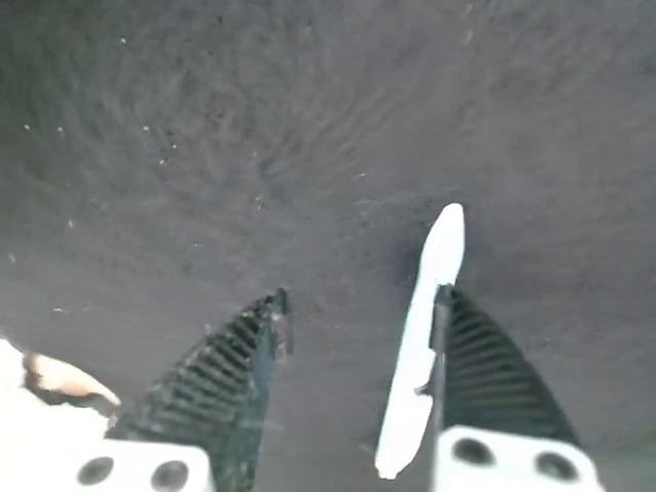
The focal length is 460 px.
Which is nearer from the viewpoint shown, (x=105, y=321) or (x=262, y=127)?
(x=262, y=127)

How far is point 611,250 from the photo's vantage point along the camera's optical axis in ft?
0.457

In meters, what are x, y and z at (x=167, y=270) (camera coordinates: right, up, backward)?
(-0.060, -0.011, -0.179)

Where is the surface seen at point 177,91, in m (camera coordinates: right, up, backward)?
(-0.044, 0.045, -0.141)

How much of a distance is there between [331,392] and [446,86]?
13.0 centimetres

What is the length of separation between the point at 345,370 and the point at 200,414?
0.105 m

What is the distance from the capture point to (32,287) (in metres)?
0.201

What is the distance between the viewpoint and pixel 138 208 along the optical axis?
167 millimetres

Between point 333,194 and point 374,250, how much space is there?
0.95 inches

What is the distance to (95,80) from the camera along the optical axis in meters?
0.144

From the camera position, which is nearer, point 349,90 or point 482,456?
point 482,456

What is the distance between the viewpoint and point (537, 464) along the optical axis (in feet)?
0.237

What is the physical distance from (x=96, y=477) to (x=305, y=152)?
0.099 metres

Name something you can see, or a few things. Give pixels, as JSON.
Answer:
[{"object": "white pen", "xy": [422, 337]}]

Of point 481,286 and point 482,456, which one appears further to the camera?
point 481,286

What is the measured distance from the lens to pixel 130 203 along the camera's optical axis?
0.546 ft

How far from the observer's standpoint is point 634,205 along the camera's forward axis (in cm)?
13.1

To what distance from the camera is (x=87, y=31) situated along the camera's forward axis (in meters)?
0.136
